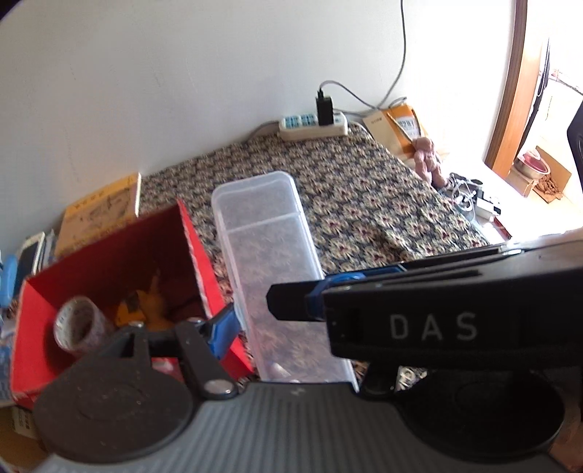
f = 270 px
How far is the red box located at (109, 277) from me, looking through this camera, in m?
0.318 m
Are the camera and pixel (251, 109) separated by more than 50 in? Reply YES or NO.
NO
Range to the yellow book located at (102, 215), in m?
0.496 m
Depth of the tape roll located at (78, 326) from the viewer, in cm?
27.4 cm
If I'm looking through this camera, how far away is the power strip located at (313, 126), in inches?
24.1 in
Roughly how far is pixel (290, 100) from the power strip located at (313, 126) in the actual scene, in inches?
4.5 in
